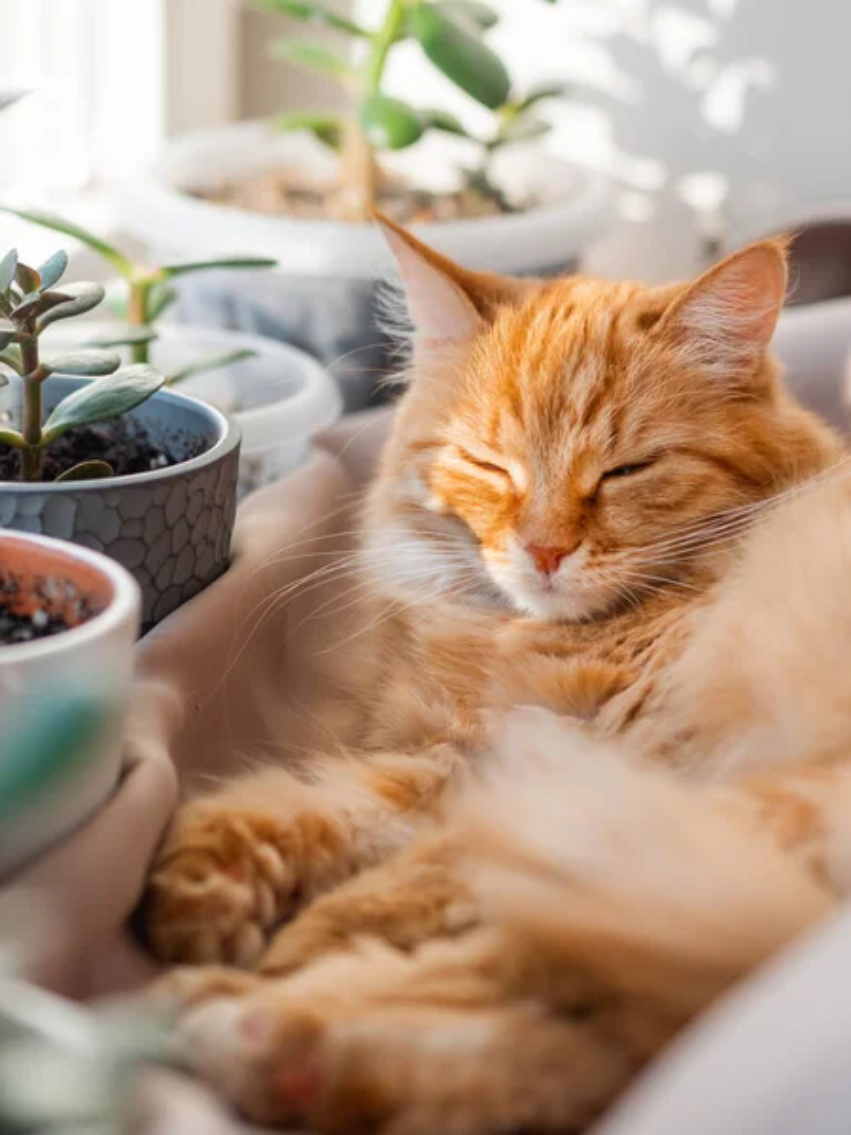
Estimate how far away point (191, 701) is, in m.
0.571
